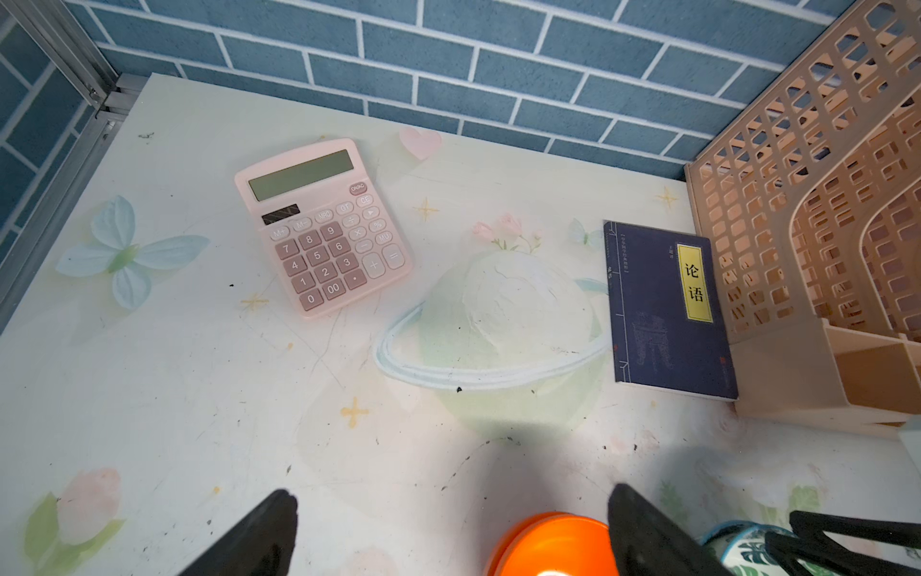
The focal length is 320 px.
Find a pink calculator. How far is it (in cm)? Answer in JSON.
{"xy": [334, 243], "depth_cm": 30.6}
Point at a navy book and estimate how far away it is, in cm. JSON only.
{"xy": [667, 318], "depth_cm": 35.8}
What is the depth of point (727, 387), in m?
0.338
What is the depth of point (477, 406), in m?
0.298
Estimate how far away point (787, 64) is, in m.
0.334
